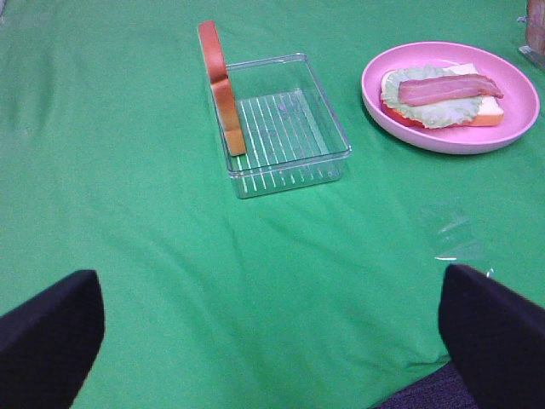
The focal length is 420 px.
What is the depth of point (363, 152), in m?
0.502
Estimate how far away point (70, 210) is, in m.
0.459
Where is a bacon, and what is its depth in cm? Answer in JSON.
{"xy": [417, 93], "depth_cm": 51.6}
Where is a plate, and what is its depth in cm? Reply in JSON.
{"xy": [519, 102], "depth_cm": 53.0}
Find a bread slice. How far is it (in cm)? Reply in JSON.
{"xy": [490, 112], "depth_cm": 49.9}
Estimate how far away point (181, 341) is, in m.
0.362
